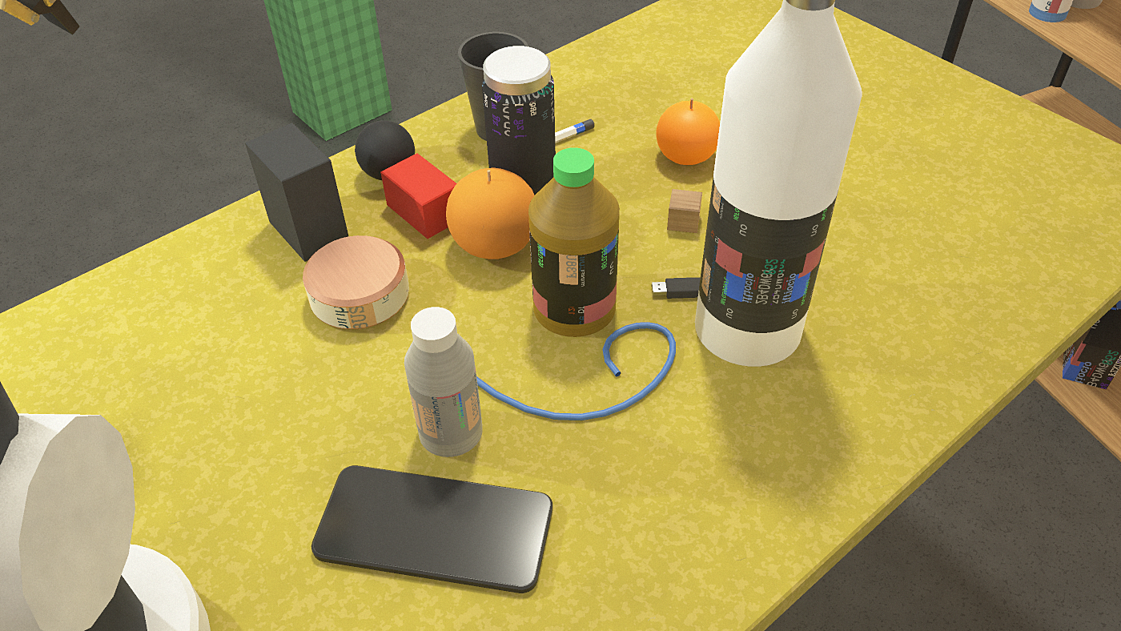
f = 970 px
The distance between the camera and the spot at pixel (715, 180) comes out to 686 millimetres.
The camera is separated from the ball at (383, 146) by 899 millimetres.
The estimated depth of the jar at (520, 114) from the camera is 822 millimetres.
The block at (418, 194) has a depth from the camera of 861 millimetres.
